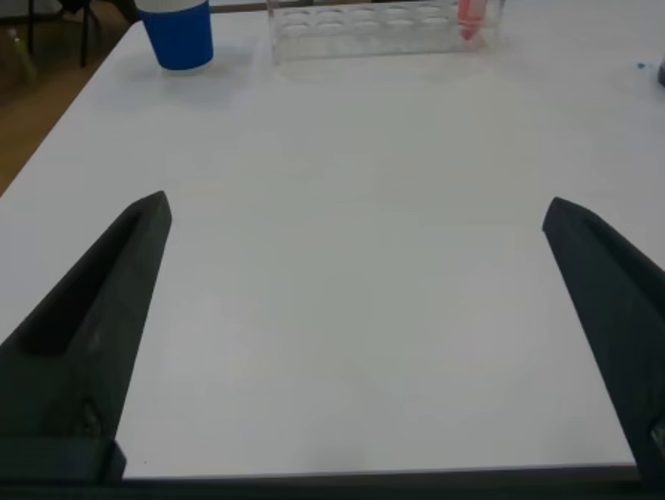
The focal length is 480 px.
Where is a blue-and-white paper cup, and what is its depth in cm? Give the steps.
Position in the image: (185, 47)
Opposite edges: (143, 20), (209, 15)
Span in the image = √((209 − 143)² + (20 − 15)²) = 66 px
Physical span ≈ 6.3 cm
Distance from the camera = focal length × physical span / span in the image = 480 × 6.3 / 66 = 45.8 cm
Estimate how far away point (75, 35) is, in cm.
259.5
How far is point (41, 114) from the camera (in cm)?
195.7
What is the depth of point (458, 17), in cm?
49.7
